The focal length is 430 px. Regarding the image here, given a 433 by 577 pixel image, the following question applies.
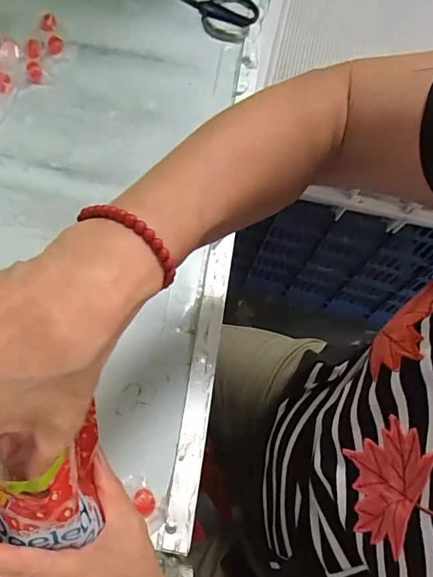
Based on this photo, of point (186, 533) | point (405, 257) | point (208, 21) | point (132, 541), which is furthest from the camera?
point (405, 257)

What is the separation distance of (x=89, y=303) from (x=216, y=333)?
0.284m

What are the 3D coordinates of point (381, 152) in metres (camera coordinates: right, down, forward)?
(0.092, -0.074, 0.277)

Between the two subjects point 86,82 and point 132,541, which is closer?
point 132,541

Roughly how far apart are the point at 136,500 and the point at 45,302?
254 mm

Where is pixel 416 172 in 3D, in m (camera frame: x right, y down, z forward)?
(0.117, -0.065, 0.290)

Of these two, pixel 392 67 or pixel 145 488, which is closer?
pixel 392 67

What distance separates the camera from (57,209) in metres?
0.480

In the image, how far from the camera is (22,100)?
56.0 cm

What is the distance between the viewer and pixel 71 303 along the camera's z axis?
0.169 m

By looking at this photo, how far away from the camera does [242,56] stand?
67.4cm

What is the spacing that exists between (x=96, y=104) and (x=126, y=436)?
43.2 cm

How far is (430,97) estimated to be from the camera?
9.53 inches

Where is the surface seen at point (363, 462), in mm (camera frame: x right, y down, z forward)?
(93, 115, 278)

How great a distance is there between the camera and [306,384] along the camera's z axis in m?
0.428

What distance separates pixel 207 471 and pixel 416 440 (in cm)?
35.0

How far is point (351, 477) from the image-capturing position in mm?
284

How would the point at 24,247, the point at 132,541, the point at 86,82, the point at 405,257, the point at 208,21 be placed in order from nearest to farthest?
the point at 132,541 → the point at 24,247 → the point at 86,82 → the point at 208,21 → the point at 405,257

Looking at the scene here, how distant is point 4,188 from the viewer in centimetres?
49.4

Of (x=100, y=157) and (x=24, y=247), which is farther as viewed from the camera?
(x=100, y=157)

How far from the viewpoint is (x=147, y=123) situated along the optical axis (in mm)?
570

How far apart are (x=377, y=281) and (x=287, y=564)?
36.14 inches

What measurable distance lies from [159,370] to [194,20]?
562 mm
